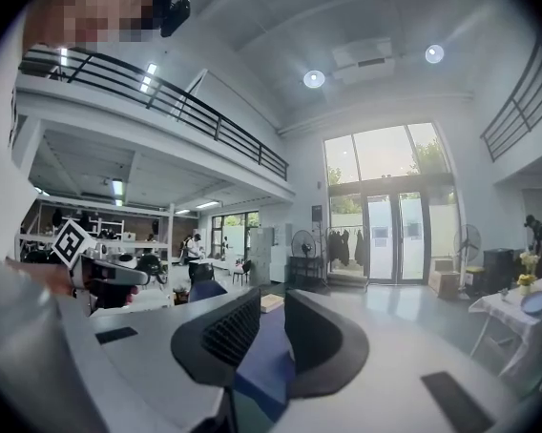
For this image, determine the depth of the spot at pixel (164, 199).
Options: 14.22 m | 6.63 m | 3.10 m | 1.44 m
6.63 m

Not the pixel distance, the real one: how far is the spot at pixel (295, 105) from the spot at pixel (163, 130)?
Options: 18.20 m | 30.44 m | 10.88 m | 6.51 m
6.51 m

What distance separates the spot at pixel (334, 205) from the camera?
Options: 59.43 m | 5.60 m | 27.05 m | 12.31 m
5.60 m

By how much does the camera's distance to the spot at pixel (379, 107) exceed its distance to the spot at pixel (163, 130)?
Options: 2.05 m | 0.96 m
2.05 m

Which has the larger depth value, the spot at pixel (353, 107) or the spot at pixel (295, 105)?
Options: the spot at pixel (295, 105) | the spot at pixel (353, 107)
the spot at pixel (295, 105)

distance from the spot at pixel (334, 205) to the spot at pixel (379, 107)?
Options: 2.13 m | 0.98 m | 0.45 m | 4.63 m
4.63 m

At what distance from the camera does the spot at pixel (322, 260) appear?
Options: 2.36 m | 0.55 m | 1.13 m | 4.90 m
4.90 m

